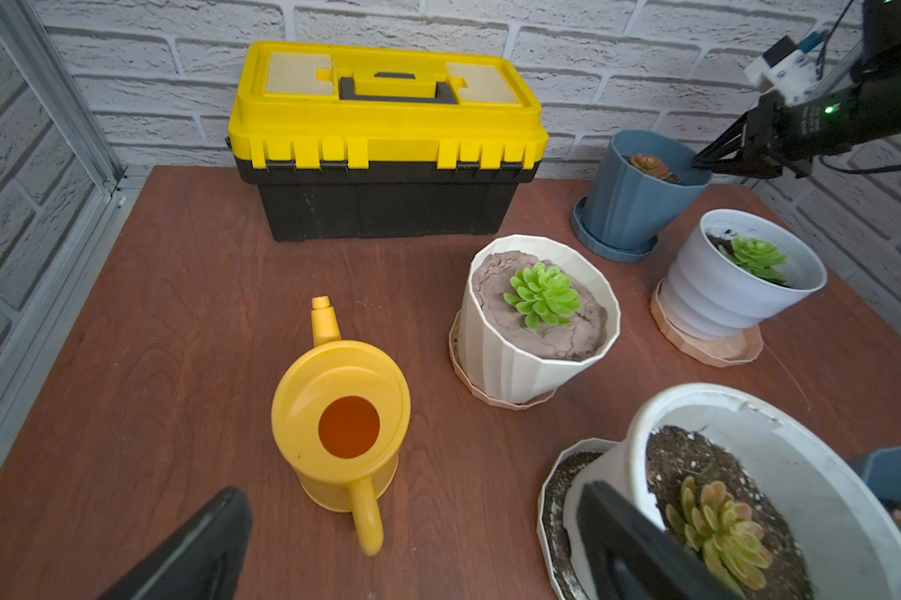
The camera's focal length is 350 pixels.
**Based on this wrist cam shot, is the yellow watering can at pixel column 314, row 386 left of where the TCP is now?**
Yes.

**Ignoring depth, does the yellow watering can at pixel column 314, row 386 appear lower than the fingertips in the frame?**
No.

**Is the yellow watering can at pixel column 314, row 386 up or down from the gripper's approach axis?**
Down.

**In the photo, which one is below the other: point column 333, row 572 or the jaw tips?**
Point column 333, row 572.

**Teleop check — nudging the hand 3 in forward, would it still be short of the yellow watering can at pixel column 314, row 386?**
Yes.

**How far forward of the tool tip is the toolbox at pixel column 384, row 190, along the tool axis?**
Approx. 0.386 m.

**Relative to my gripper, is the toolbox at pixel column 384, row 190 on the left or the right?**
Left.

